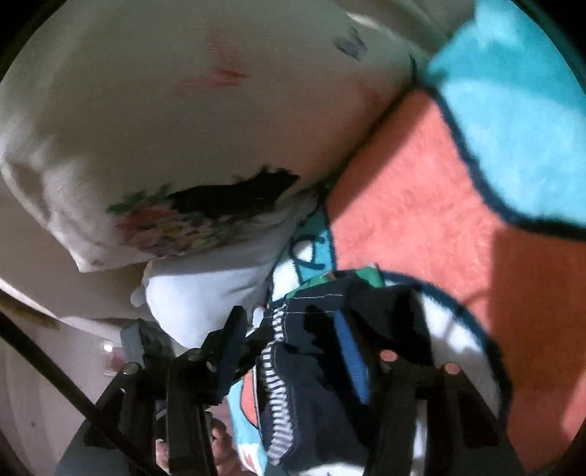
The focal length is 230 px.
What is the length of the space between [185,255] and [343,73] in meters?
0.26

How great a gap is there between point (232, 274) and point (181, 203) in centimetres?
14.4

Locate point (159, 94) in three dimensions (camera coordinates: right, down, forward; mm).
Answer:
(-59, -71, 69)

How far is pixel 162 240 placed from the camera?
0.558ft

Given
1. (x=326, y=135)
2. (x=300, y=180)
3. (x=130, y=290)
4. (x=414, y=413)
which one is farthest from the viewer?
(x=130, y=290)

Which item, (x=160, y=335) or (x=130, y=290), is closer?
(x=160, y=335)

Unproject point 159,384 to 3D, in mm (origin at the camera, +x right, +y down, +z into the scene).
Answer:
(-52, 52, 66)

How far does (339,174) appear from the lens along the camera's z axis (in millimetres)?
187

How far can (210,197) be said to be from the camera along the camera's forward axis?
0.14m

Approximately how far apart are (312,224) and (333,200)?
36 mm

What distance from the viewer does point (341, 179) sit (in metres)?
0.18

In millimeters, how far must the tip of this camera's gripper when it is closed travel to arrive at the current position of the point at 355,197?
99

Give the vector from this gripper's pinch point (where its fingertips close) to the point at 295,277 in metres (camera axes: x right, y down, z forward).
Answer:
(0.004, -0.010, 0.110)

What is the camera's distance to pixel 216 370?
0.246 ft

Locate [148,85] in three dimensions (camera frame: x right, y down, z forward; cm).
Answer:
(-6.3, -7.4, 6.3)

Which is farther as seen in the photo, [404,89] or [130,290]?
[130,290]

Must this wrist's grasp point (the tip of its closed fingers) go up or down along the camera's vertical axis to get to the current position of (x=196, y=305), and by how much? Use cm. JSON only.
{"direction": "down", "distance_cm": 3.5}

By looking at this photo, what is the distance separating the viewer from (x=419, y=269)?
0.360 feet

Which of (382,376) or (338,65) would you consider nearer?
(382,376)

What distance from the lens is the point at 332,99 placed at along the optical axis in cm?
10.8

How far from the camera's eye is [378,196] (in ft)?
0.47

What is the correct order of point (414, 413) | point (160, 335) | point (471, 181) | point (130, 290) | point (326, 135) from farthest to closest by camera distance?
point (130, 290), point (160, 335), point (326, 135), point (471, 181), point (414, 413)

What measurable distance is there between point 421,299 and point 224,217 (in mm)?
149

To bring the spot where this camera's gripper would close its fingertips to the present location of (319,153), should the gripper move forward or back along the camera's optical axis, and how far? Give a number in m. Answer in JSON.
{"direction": "forward", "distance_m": 0.021}

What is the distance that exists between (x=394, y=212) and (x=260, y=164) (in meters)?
0.09

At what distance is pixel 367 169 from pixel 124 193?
0.17m

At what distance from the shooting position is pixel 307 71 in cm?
8.6
